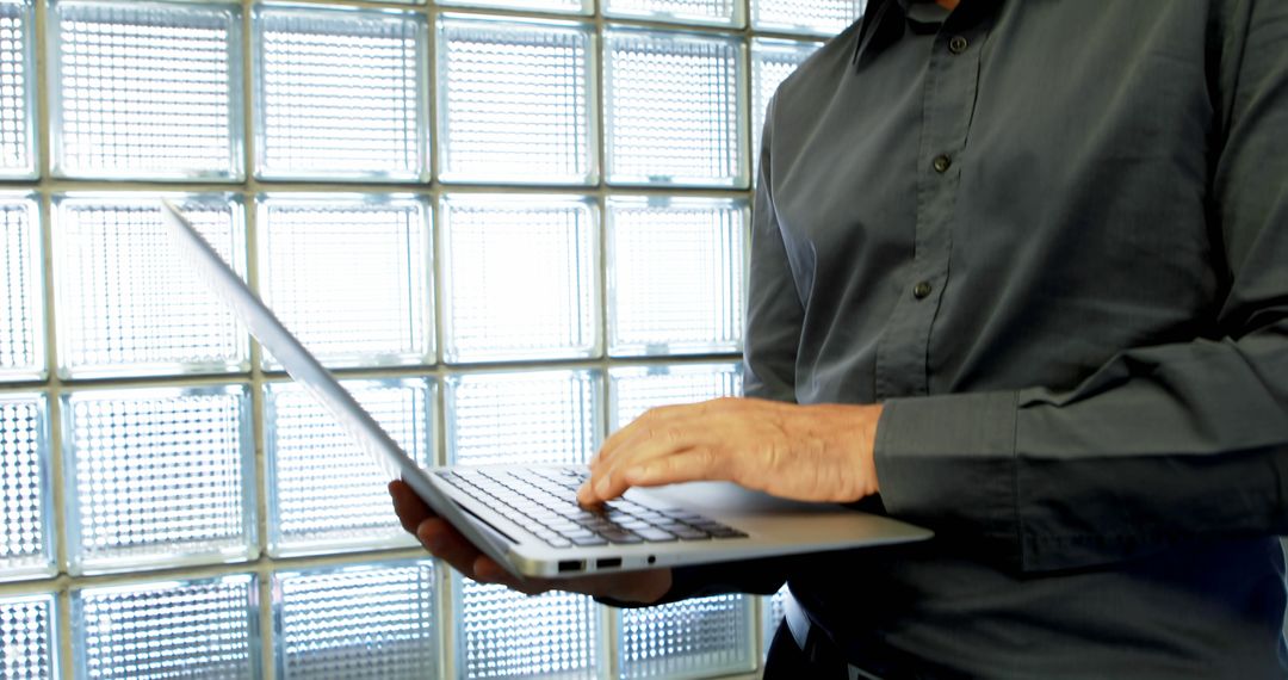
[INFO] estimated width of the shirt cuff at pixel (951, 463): 8.9 cm
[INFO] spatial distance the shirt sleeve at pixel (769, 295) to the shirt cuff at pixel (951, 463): 32.9 cm
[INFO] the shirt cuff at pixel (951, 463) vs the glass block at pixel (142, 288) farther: The glass block
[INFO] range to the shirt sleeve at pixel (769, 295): 114.9 cm
